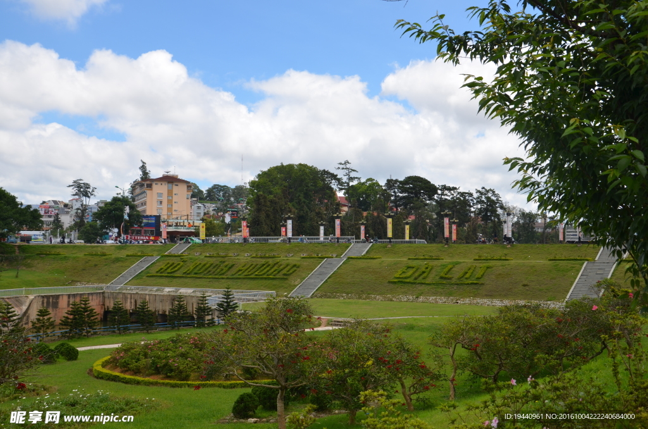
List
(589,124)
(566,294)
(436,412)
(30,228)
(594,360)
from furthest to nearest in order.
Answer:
(30,228), (566,294), (594,360), (436,412), (589,124)

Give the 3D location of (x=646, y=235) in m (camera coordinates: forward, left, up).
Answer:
(5.36, -3.43, -0.22)

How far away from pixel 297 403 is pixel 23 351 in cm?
747

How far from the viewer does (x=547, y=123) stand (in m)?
5.52

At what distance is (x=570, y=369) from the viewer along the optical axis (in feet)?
34.3

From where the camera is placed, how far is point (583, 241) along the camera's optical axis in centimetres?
5106

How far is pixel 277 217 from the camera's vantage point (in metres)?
73.3

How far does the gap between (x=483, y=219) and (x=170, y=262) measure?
161 ft

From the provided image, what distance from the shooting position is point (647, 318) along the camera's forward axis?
12.1 meters

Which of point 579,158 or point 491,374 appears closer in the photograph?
point 579,158

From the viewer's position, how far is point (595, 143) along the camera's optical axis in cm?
527

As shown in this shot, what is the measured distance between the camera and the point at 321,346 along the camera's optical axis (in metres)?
12.3

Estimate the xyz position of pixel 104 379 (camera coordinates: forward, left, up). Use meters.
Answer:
(17.91, 7.80, -5.89)

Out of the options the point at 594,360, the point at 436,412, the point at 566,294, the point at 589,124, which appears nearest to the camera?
the point at 589,124

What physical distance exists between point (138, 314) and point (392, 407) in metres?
30.1

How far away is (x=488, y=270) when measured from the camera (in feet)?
126

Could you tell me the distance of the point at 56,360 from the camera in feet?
70.0

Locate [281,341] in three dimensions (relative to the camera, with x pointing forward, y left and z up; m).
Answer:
(10.22, 0.85, -2.59)

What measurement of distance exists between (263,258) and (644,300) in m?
47.0

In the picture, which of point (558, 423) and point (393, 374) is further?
point (393, 374)

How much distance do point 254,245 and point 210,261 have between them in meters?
8.92

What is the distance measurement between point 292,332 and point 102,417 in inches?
199

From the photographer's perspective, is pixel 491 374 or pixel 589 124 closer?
pixel 589 124
